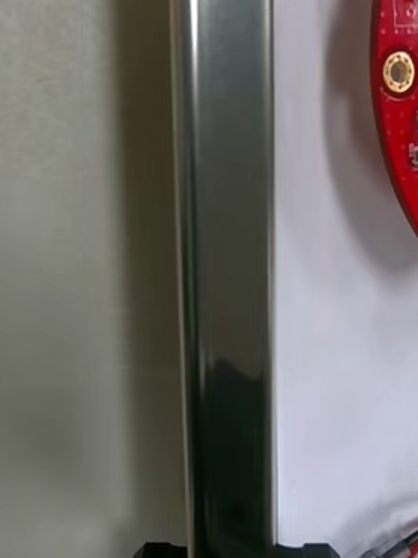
- Given point x=351, y=379 and point x=134, y=97, return the one closer to the camera. Format: JSON
- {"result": "point x=134, y=97"}
- Distance between point x=119, y=77 and point x=139, y=375 please
Measure in centimeters. Format: JSON
- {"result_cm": 5.1}
- camera to point x=305, y=27 distance pls
Measure in centimeters. Format: JSON
- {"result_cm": 10.5}
- Guess how far point x=139, y=375 is from the lens. Measure in centimeters. Format: JSON
- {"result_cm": 10.7}
- What is the true 3D distance from point x=305, y=27 to point x=145, y=363, in centimeters? Format: JSON
- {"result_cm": 6.7}
- How far does point x=145, y=363 lie from the point of view of this shot, in centimeters? Format: JSON
- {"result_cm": 10.7}
- Point x=119, y=77 is how far from the camera, in centimeters? Format: JSON
- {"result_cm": 9.5}
